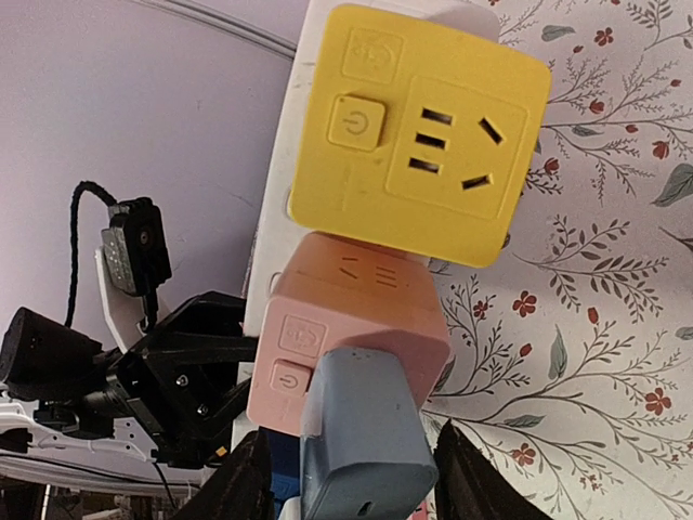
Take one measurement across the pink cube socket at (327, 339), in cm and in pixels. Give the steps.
Real size ≈ 5.7 cm
Opposite edges: (263, 324), (443, 366)
Apparent size = √((443 - 263)² + (366 - 324)²) = 185 px
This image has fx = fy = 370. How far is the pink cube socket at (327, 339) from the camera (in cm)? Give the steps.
Distance from the camera = focal length · real size / apparent size = 370 · 5.7 / 185 = 11.4 cm
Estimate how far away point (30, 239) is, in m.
0.507
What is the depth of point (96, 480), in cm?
57.0
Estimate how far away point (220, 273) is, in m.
0.724
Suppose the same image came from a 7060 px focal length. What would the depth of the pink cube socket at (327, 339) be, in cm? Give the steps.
Distance from the camera = focal length · real size / apparent size = 7060 · 5.7 / 185 = 217.5 cm
